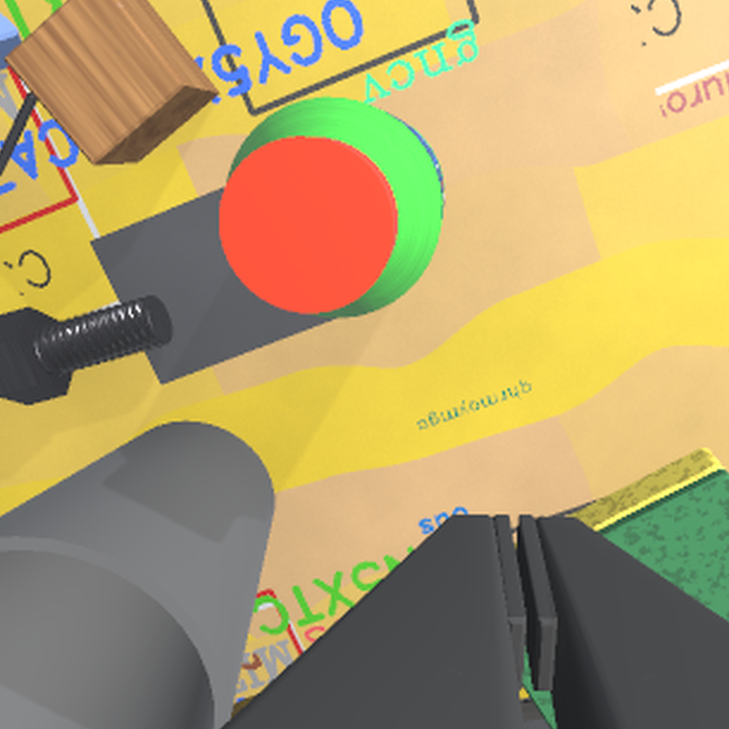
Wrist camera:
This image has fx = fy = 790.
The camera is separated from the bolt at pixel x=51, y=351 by 9 inches.
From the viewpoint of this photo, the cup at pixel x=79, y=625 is 9 inches away.
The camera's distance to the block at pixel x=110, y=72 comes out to 8 inches.
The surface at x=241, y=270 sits 6 inches from the camera.
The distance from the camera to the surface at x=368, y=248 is 5 inches.
